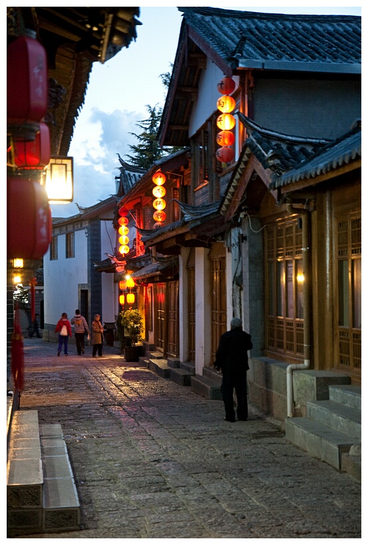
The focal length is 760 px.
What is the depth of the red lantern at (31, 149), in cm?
596.9
